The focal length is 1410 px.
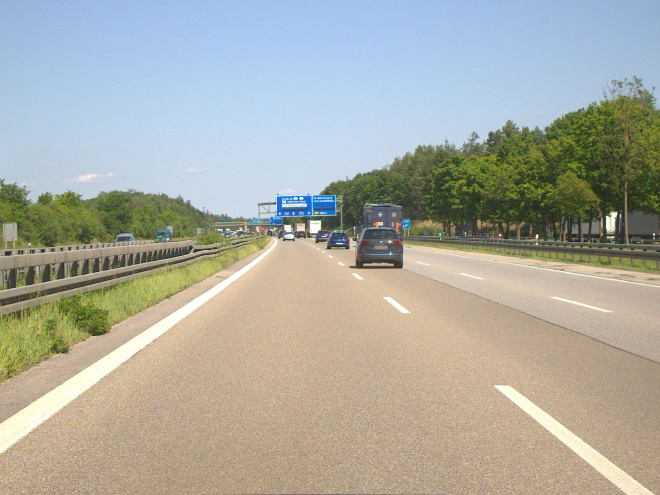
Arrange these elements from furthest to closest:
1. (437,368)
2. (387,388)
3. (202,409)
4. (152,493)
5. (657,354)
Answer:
(657,354)
(437,368)
(387,388)
(202,409)
(152,493)

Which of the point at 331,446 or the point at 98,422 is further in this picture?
the point at 98,422

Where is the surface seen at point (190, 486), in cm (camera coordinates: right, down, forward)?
(-80, 135, 805)

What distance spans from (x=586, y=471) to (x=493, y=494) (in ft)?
3.33

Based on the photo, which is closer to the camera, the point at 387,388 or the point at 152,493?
the point at 152,493

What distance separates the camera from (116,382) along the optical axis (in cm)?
1347

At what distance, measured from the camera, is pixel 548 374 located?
47.4 feet

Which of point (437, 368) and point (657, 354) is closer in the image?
point (437, 368)

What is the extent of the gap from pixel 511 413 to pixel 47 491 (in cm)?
476

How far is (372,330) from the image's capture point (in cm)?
2037

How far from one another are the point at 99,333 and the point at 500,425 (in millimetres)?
9486

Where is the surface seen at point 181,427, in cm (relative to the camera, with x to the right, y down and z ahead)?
(-110, 133, 1051)

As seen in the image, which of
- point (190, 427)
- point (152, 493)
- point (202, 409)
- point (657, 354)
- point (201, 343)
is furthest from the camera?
point (201, 343)

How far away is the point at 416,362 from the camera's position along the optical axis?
1553cm

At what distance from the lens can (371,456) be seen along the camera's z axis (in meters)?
9.22

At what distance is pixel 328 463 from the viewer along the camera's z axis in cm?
892

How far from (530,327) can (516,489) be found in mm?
13003

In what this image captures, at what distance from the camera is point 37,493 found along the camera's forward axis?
7.97 m

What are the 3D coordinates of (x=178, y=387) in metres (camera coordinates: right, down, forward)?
(-1.41, 1.29, 13.17)

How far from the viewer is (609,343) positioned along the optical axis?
18.1m

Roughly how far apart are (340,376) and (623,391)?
286 cm

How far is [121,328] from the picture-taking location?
66.5 feet

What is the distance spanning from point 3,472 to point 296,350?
8731 mm
